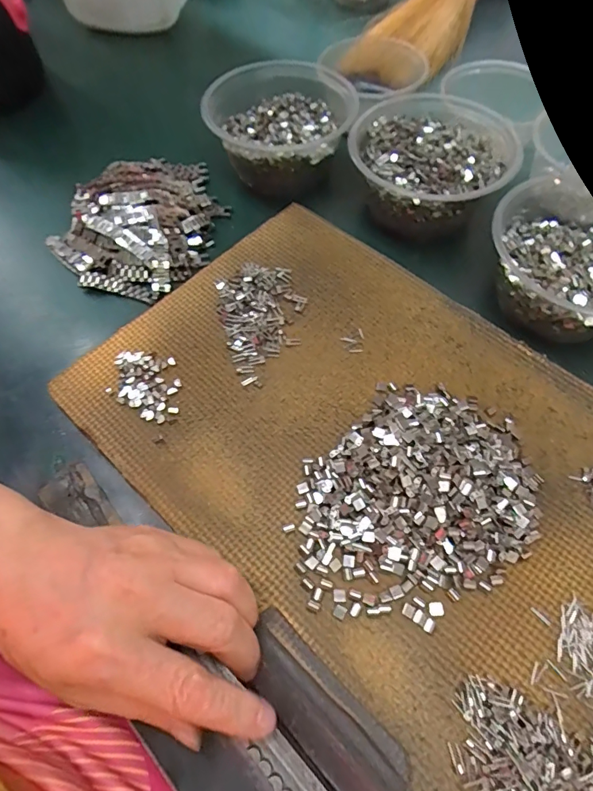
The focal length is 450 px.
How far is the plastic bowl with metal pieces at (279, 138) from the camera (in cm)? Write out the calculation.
Endpoints: (200, 111), (358, 111)
True size ≈ 14.8 cm
Apparent size = 358 - 200 = 158 px
Distance = focal length * true size / apparent size = 450 * 14.8 / 158 = 42.2 cm
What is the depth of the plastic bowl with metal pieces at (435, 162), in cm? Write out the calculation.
Endpoints: (350, 159), (523, 159)
True size ≈ 15.0 cm
Apparent size = 523 - 350 = 173 px
Distance = focal length * true size / apparent size = 450 * 15.0 / 173 = 39.0 cm
